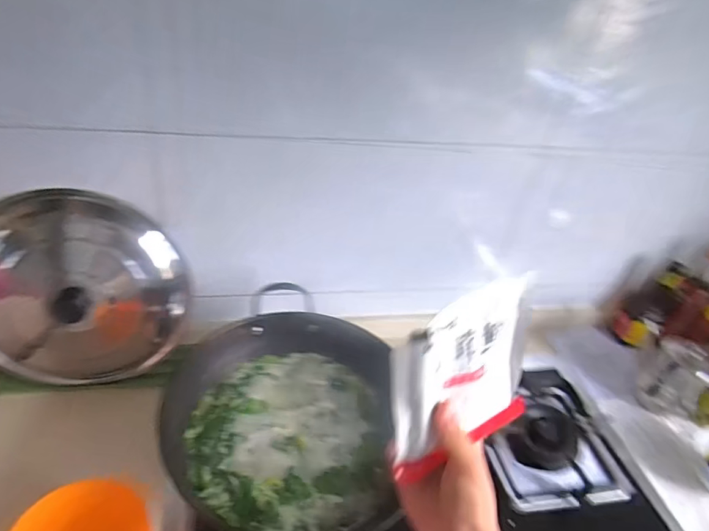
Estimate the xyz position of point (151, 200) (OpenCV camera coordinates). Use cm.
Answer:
(-30.0, -9.5, 70.9)

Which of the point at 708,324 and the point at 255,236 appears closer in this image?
the point at 255,236

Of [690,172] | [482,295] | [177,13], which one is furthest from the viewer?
[690,172]

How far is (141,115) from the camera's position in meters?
0.63

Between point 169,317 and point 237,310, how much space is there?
0.11 meters

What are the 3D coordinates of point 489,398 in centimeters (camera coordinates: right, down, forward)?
(10.5, 10.4, 39.2)

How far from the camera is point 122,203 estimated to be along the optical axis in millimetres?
719

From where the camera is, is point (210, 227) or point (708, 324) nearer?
point (210, 227)

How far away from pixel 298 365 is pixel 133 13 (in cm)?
52.4

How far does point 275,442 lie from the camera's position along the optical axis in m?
0.66

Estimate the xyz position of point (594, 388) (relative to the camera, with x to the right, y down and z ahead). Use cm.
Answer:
(46.4, 23.8, 97.7)

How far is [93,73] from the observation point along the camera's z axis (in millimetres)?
592

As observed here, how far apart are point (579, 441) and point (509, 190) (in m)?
0.44

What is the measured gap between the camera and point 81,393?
0.74 metres

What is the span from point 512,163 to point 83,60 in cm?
64.1

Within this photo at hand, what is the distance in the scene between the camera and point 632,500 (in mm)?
799

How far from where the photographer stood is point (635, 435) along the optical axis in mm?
891

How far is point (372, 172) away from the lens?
0.79 metres

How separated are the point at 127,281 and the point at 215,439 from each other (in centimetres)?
29.5

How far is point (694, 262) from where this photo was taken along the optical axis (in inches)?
39.08

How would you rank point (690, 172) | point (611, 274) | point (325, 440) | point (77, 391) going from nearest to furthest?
point (325, 440) → point (77, 391) → point (690, 172) → point (611, 274)

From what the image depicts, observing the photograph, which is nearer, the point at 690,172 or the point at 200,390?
the point at 200,390

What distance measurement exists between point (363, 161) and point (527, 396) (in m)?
0.50
